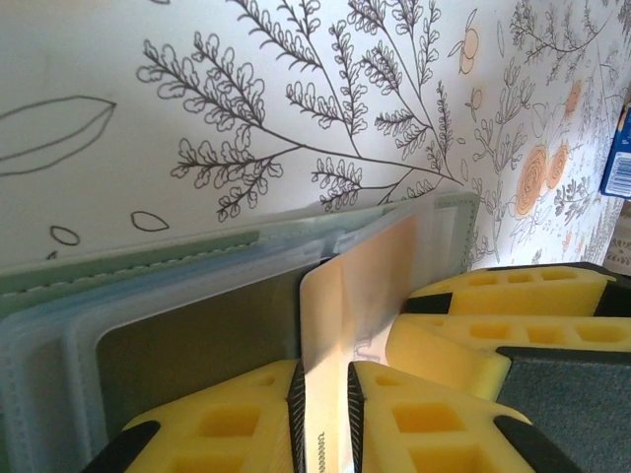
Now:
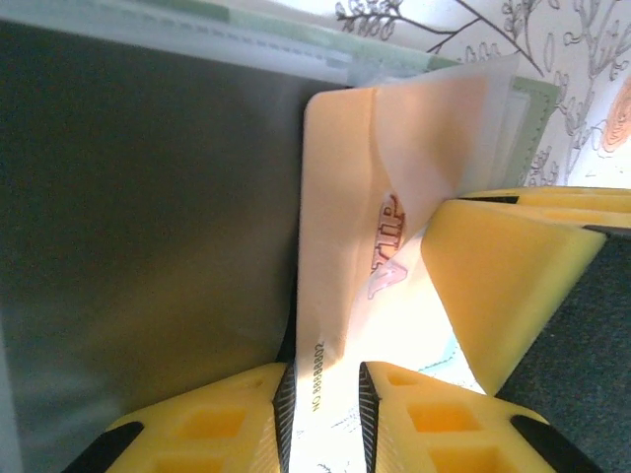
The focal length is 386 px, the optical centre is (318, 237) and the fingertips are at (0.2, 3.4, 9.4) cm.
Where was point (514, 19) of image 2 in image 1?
[436, 160]
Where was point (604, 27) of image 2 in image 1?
[499, 141]
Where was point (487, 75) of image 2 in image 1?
[415, 211]
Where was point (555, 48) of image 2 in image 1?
[468, 166]
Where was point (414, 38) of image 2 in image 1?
[371, 197]
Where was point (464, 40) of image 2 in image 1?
[405, 185]
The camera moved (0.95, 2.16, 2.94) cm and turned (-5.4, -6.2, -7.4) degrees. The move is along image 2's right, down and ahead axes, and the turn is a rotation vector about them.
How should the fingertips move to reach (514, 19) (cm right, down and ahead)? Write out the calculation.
Same point in image 1: (436, 160)
Lens distortion: small
Corrected for the turn = (436, 160) rotated by (5.4, 6.2, 7.4) degrees = (499, 137)
Shift in y = 137 - 19 = 118 px
Pixels from centre = 137 - 237 = -100 px
Depth = (focal length × move down - pixels from centre × move ahead) / shift = (386 × 2.16 - (-100) × 2.94) / 118 = (833.76 - (-294)) / 118 = 1127.76 / 118 = 9.6 cm
Right of the camera = (x - centre x) × depth / focal length = (514 - 318) × 9.6 / 386 = 4.9 cm
Down from the camera = (y - centre y) × depth / focal length = (19 - 237) × 9.6 / 386 = -5.4 cm
From the fingertips = (right, down, depth) - fingertips = (4.9, -5.4, 9.6) - (0.2, 3.4, 9.4) = (4.7, -8.8, 0.2) cm
Between the fingers? no
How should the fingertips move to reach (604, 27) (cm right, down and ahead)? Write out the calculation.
Same point in image 1: (499, 141)
Lens distortion: small
Corrected for the turn = (499, 141) rotated by (5.4, 6.2, 7.4) degrees = (573, 124)
Shift in y = 124 - 27 = 97 px
Pixels from centre = 124 - 237 = -113 px
Depth = (focal length × move down - pixels from centre × move ahead) / shift = (386 × 2.16 - (-113) × 2.94) / 97 = (833.76 - (-332.22)) / 97 = 1165.98 / 97 = 12.0 cm
Right of the camera ≈ 9.0 cm
Down from the camera ≈ -6.6 cm
From the fingertips = (right, down, depth) - fingertips = (9.0, -6.6, 12.0) - (0.2, 3.4, 9.4) = (8.8, -10.0, 2.6) cm
Between the fingers? no
